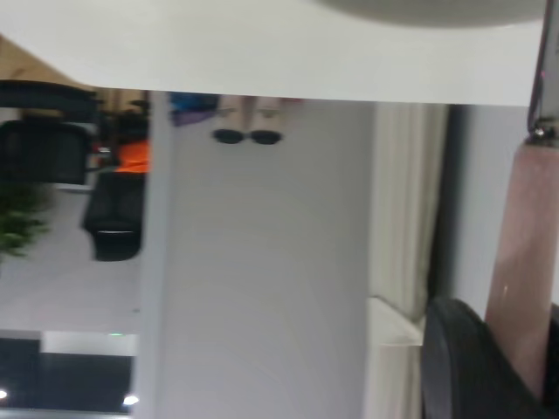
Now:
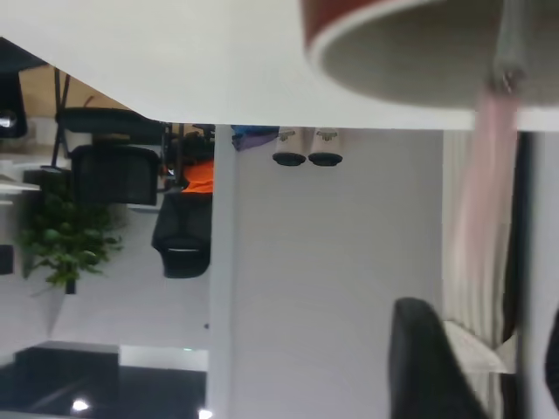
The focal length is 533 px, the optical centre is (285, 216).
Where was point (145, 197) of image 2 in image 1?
[75, 176]
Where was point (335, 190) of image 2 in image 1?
[275, 171]
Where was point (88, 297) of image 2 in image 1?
[11, 281]
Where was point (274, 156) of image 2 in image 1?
[214, 133]
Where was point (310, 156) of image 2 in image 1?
[250, 134]
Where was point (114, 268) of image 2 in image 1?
[41, 251]
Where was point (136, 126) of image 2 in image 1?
[67, 99]
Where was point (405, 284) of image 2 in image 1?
[340, 266]
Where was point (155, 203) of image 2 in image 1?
[85, 183]
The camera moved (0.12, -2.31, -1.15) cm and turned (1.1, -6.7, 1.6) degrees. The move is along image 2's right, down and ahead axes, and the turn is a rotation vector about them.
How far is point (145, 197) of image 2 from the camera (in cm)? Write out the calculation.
Match in image 1: (75, 176)
Lens distortion: small
With the camera's turn undone = (75, 176) rotated by (-1.1, 6.7, -1.6) degrees = (143, 192)
Shift in y = 192 - 197 = -5 px, too small to triangulate
Estimated depth ≈ 278.0 cm
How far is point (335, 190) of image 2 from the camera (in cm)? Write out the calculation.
Match in image 1: (275, 171)
Lens distortion: small
With the camera's turn undone = (275, 171) rotated by (-1.1, 6.7, -1.6) degrees = (336, 181)
Shift in y = 181 - 190 = -9 px, too small to triangulate
Estimated depth ≈ 142.0 cm
